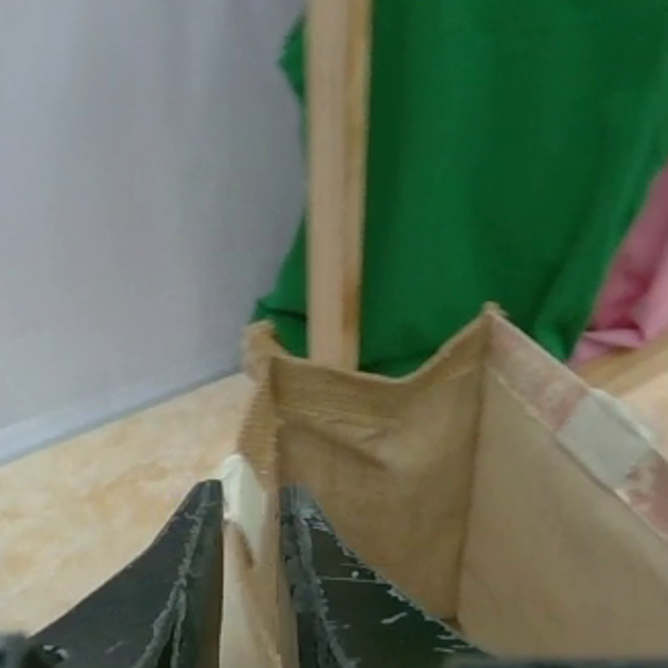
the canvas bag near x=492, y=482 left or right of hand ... Right.
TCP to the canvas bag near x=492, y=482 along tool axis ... 16.2 cm.
